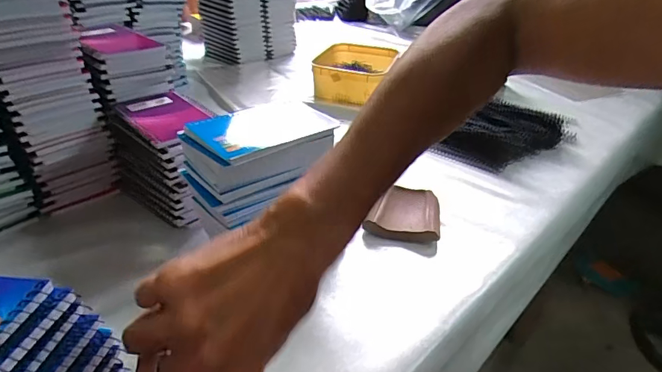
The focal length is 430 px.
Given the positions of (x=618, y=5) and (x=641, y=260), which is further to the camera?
(x=641, y=260)

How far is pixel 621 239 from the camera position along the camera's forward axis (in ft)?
5.115

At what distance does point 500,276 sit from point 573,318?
4.378 ft

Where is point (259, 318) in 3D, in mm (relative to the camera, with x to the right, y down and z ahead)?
(-35, 67, 217)

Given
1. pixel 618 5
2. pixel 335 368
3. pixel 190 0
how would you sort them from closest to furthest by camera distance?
pixel 618 5
pixel 335 368
pixel 190 0

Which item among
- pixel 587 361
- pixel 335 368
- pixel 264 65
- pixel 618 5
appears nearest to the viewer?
pixel 618 5

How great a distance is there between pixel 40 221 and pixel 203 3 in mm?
709

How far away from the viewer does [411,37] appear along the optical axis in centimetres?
147.0

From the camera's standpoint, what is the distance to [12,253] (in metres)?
0.471

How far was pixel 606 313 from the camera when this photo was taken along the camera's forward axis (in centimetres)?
152.8

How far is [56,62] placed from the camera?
0.482m

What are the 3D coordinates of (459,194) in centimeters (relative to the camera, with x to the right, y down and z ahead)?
(17.5, 1.1, 58.5)

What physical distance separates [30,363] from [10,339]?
1.6 cm

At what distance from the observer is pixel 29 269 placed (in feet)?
1.525

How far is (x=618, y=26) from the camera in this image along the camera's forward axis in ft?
0.807

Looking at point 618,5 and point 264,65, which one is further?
point 264,65

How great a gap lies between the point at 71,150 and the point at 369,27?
44.32 inches

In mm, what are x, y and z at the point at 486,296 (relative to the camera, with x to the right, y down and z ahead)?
(161, 115, 443)

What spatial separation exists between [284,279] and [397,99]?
128 mm

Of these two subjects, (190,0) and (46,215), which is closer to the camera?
(46,215)

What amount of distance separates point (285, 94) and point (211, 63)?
0.249 metres

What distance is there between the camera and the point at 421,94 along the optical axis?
10.70 inches

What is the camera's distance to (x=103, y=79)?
0.529 m
